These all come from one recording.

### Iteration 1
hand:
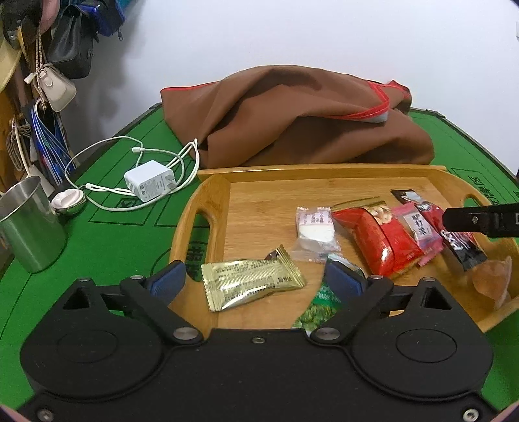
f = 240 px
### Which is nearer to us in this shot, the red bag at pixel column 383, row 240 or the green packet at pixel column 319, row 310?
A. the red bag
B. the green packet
B.

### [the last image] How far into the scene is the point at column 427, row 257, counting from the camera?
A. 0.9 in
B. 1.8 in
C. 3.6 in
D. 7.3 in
D.


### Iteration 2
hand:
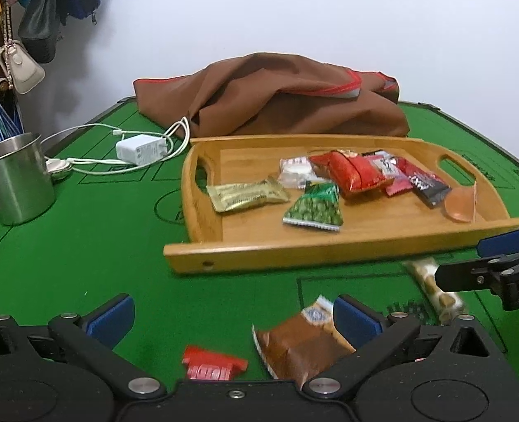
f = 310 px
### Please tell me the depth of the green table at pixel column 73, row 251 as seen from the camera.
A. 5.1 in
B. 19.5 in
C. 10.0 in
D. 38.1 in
C.

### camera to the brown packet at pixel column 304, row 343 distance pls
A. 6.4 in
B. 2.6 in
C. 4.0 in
A.

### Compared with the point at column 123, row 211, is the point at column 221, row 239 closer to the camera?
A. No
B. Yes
B.


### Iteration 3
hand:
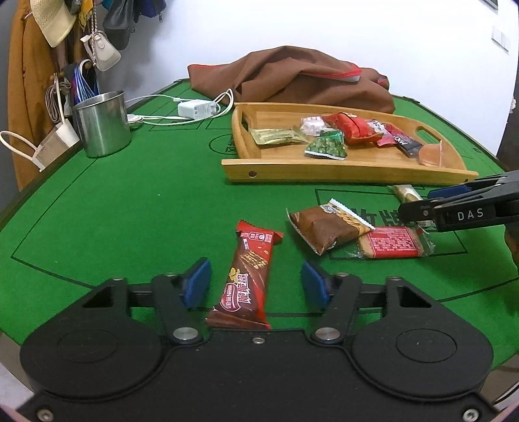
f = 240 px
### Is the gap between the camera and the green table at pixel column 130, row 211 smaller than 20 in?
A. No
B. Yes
B.

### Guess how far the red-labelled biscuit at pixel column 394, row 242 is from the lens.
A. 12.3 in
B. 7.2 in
B.

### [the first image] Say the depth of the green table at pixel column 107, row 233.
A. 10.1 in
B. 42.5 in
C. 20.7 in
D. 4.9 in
A.

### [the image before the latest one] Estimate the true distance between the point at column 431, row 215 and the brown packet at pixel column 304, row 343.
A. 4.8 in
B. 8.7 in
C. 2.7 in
B.

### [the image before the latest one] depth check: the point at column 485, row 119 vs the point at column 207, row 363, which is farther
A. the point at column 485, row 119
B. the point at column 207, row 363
A.

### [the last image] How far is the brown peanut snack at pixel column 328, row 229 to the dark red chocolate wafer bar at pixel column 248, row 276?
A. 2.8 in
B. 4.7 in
A.

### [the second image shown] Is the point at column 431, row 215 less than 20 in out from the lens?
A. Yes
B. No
A.

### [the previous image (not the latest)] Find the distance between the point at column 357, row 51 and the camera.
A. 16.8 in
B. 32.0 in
B.

